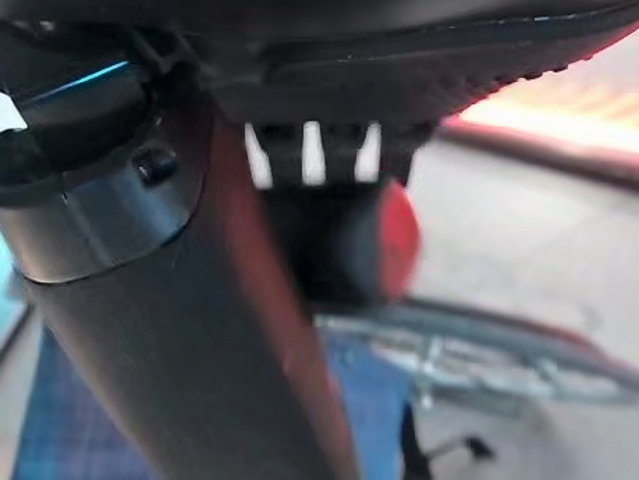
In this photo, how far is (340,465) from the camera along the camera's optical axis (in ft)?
0.306

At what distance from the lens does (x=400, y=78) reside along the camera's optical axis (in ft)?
0.197

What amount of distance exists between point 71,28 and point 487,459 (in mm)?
847

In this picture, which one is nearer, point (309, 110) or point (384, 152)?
point (309, 110)

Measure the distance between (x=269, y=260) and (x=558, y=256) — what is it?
33.18 inches

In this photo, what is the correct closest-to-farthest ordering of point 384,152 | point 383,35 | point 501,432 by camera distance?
point 383,35, point 384,152, point 501,432

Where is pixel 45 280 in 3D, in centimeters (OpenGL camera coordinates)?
(-4.0, -0.6, -5.8)

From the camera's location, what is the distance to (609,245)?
2.457 feet

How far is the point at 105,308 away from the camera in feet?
0.199

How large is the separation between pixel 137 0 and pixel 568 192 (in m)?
0.914

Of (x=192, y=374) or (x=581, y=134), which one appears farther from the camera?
(x=581, y=134)

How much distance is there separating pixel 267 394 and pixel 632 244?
0.835 meters

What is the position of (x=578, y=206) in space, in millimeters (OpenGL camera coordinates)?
(468, 60, -801)

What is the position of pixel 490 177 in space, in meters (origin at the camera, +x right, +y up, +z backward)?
(0.365, 0.134, -0.932)

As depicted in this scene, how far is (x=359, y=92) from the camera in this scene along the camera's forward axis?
0.207ft

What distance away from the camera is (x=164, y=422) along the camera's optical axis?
72 millimetres

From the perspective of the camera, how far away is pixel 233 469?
8.1 centimetres

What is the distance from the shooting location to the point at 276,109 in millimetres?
67

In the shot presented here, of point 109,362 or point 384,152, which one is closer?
point 109,362

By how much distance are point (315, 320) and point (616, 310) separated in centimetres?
78.8

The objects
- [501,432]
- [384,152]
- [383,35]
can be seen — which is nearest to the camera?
[383,35]

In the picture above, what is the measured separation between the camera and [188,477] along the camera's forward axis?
7.9 cm
